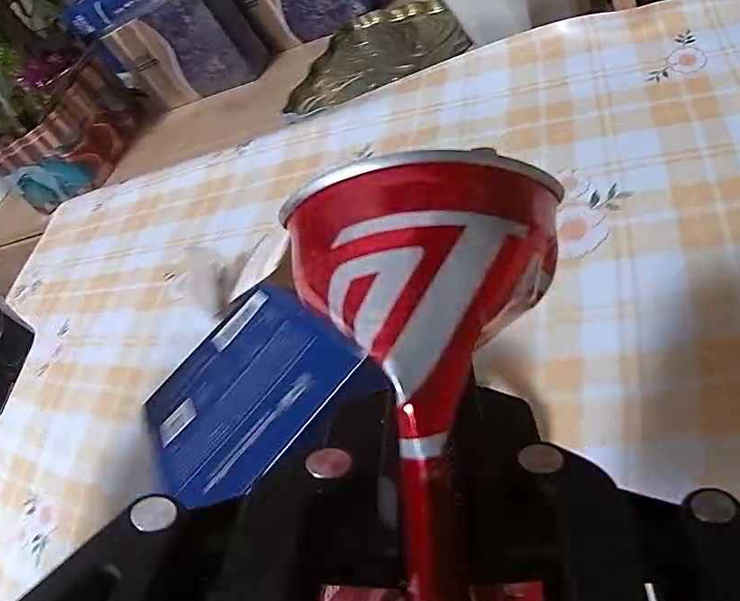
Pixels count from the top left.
Out of point (484, 58) and point (451, 327), closest to the camera is point (451, 327).
Point (231, 223) sits 462 mm from the camera.
From point (231, 223) to point (451, 327) it is 404 mm.
